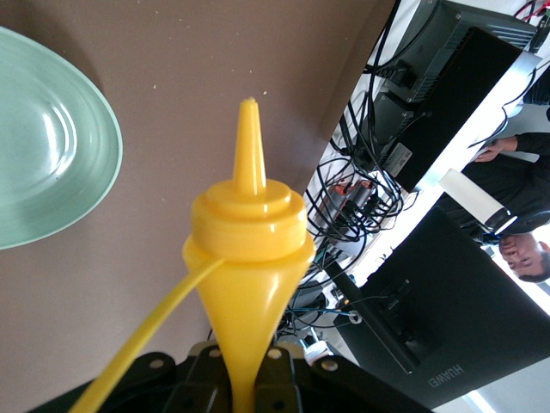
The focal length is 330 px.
From the camera, how far is the point at (155, 283)?
[A] 29.8 cm
[B] 52.9 cm
-> B
Distance of the point at (346, 112) from the lens?
[A] 90.4 cm
[B] 15.3 cm
[C] 50.0 cm
[D] 27.7 cm
-> C
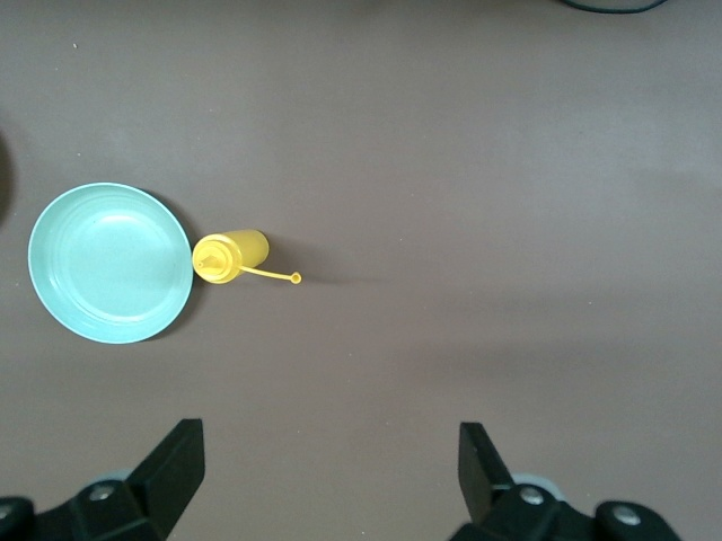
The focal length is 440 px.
From the camera, how far is the point at (335, 293)?
[A] 32.6 cm
[B] 56.6 cm
[C] 18.8 cm
-> B
Distance of the point at (315, 462) from the lens?
[A] 14.4 cm
[B] 60.1 cm
[C] 29.4 cm
[D] 122.9 cm
-> B
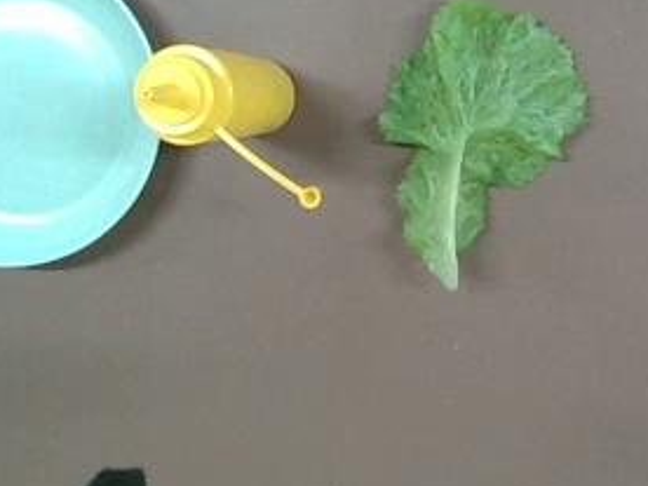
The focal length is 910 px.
From the camera, how far is the point at (442, 447)?
[A] 130.0 cm
[B] 12.6 cm
[C] 59.8 cm
[D] 27.5 cm
-> C
Distance of the point at (343, 463) from the lens?
[A] 21.3 cm
[B] 36.1 cm
[C] 61.2 cm
[D] 12.6 cm
-> C
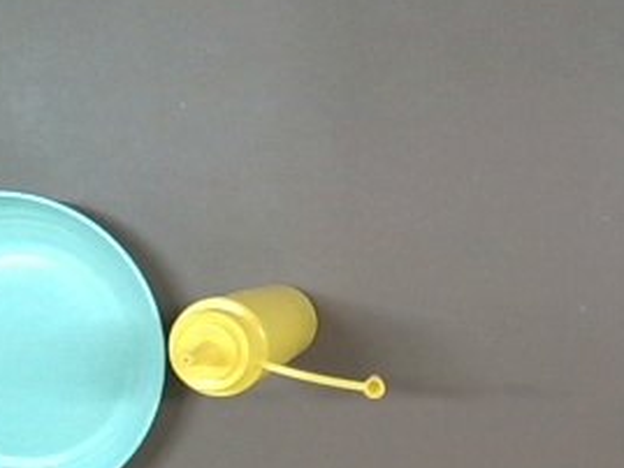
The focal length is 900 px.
From the camera, how far is the point at (135, 367)?
[A] 18.7 cm
[B] 10.6 cm
[C] 33.0 cm
[D] 58.3 cm
-> D
Distance of the point at (611, 242) from the lens?
[A] 37.7 cm
[B] 26.2 cm
[C] 77.9 cm
[D] 54.2 cm
-> D
